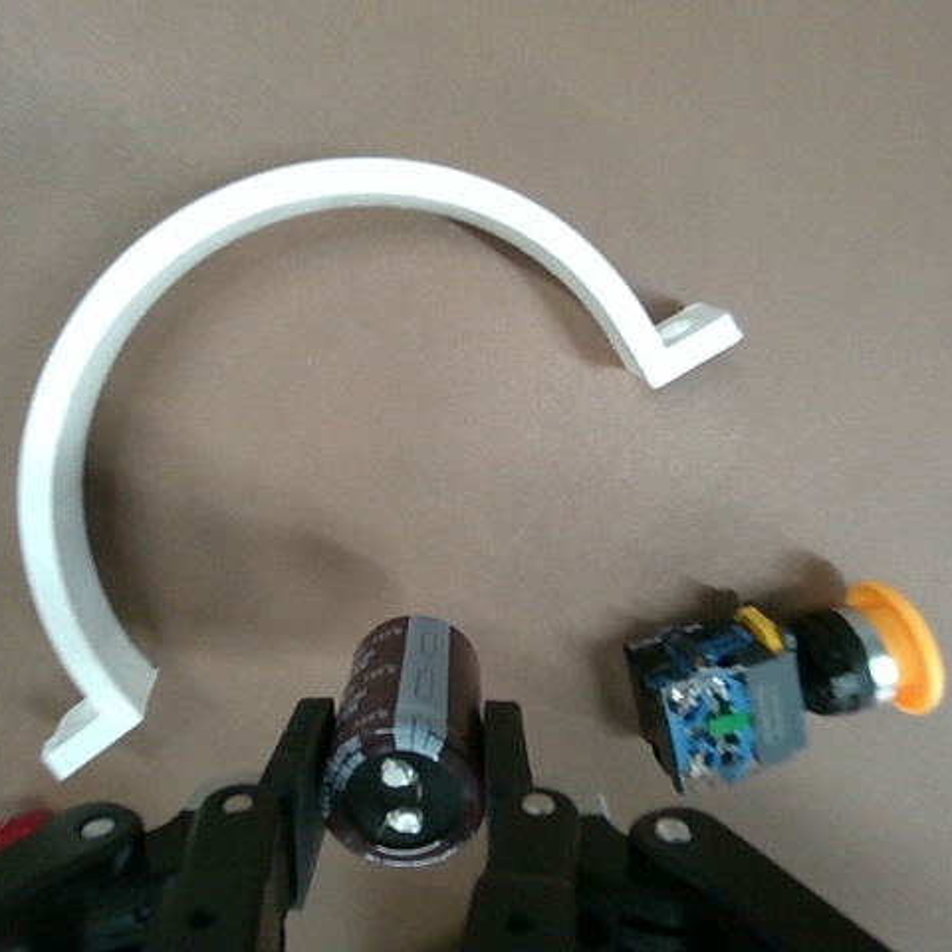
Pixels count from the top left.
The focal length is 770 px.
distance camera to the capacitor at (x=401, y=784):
13 cm
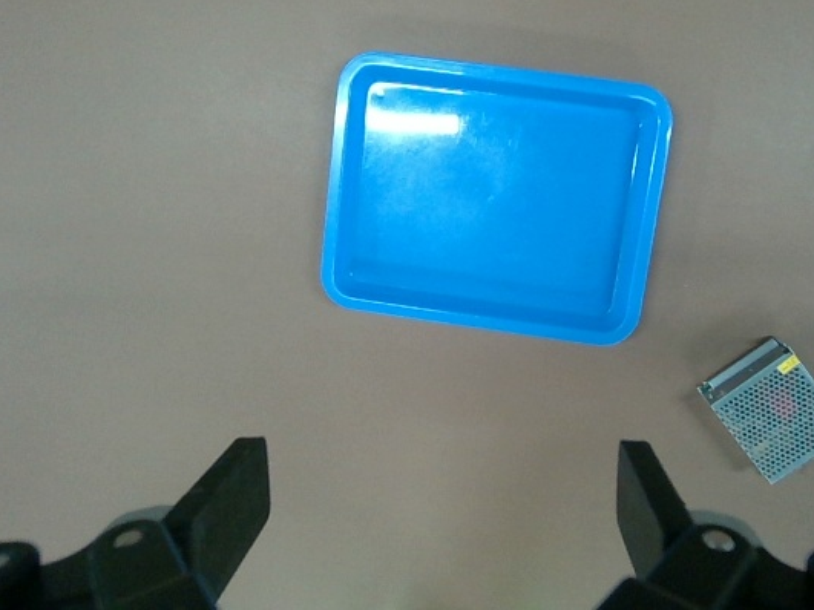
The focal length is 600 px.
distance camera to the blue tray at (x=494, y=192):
63 cm
